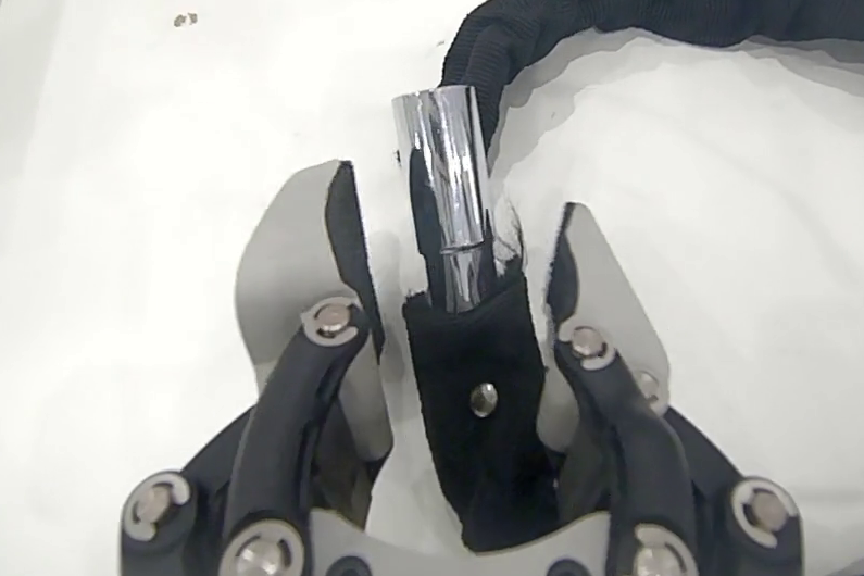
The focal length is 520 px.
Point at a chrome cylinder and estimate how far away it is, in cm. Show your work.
Pixel: (437, 123)
Edges: (431, 89), (468, 310)
Apparent size = sqrt((468 - 431)^2 + (310 - 89)^2) = 224 px
True size ≈ 5.0 cm
Depth = focal length * true size / apparent size = 520 * 5.0 / 224 = 11.6 cm
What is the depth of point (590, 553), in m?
0.061
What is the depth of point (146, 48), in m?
0.183
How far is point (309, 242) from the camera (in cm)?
9.6
